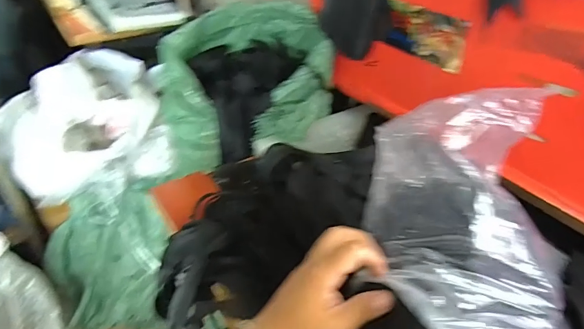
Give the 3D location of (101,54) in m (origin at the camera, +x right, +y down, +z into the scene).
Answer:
(-0.753, -0.444, 1.589)

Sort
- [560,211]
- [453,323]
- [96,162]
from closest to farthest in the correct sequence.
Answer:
[453,323]
[560,211]
[96,162]

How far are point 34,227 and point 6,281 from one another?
0.971ft

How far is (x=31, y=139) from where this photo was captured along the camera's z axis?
54.53 inches

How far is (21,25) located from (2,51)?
21.8 cm

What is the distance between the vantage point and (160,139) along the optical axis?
1.432 metres

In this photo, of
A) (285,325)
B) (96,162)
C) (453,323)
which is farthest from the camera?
(96,162)

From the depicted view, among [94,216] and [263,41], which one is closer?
[263,41]

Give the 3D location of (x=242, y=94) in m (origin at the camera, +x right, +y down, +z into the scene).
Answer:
(-0.111, -0.163, 0.885)

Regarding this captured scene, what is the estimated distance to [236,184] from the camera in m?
0.832

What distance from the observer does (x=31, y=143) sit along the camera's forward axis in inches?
54.60

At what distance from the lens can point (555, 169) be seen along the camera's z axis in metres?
0.635

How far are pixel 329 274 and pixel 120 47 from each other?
5.088 feet

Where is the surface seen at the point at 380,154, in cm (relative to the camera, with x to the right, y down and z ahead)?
(10.2, -1.2, 43.3)

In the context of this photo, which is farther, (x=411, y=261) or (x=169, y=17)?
(x=169, y=17)

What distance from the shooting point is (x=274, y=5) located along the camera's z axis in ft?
3.140

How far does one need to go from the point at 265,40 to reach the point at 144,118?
0.582 metres

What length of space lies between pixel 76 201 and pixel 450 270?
1.382 metres

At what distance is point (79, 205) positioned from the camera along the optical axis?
1.407 m

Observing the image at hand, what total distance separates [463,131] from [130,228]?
132.5 cm

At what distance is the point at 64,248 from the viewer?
1445 millimetres

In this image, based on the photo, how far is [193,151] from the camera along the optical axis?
1.049 metres

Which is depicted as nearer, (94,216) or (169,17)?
(94,216)
